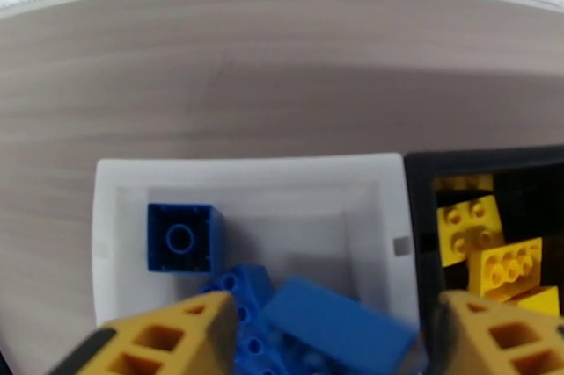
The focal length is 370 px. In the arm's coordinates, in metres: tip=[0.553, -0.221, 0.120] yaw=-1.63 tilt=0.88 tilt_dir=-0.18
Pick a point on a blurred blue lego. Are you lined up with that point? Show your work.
Blurred blue lego: at (338, 336)
Going straight down, the gripper lands at: (333, 312)
Offset right in the image ≈ 0.001 m
Offset up in the image ≈ -0.007 m
Image right, in the arm's axes = (cos(yaw), sin(yaw)) = (cos(-1.63), sin(-1.63)) = (-0.059, -0.998)
Image up, in the arm's axes = (-sin(yaw), cos(yaw)) = (0.998, -0.059)
Move = offset right · image right + offset up · image up = 0.001 · (-0.059, -0.998) + (-0.007) · (0.998, -0.059) = (-0.007, -0.001) m
Goal = tip + move = (0.553, -0.221) + (-0.007, -0.001) = (0.546, -0.222) m
Length of the move = √((-0.007)² + (-0.001)²) = 0.007 m
Lined up (within 0.02 m)? 0.007 < 0.02, so yes
